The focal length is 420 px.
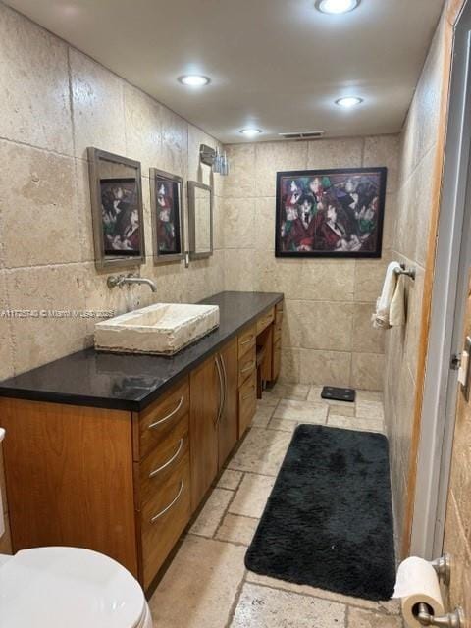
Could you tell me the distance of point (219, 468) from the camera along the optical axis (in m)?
2.51

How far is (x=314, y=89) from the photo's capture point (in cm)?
253

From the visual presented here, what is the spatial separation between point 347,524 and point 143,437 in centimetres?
134

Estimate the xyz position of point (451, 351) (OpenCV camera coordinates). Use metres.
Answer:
(0.76, 0.13, 1.50)

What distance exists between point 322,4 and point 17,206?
141 cm

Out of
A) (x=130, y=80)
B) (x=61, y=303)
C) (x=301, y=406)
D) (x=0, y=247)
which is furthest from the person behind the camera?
(x=301, y=406)

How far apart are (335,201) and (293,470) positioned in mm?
2369

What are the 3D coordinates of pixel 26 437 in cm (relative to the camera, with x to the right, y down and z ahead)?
(-79, 47, 162)

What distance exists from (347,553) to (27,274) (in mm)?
1931

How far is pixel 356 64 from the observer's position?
2166 mm

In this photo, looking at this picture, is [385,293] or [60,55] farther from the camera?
[385,293]

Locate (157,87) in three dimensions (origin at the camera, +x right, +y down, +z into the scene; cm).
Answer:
(-46, -133, 249)

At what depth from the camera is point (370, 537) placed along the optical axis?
2135 mm

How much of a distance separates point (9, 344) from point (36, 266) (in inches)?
13.8

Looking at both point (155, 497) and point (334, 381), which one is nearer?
point (155, 497)

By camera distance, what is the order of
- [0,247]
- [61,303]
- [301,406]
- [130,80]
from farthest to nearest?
[301,406] → [130,80] → [61,303] → [0,247]

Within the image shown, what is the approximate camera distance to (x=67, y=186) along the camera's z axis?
196cm

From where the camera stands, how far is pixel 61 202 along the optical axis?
192 centimetres

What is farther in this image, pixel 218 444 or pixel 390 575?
pixel 218 444

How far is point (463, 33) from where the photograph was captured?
1.35 meters

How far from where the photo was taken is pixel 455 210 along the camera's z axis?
1.44 meters

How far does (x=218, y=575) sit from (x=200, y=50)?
2421 mm

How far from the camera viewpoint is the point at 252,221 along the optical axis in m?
4.14
